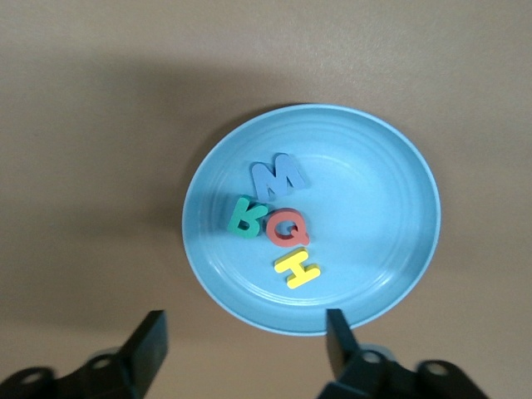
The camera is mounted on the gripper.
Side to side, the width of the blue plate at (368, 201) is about 19.4 centimetres.
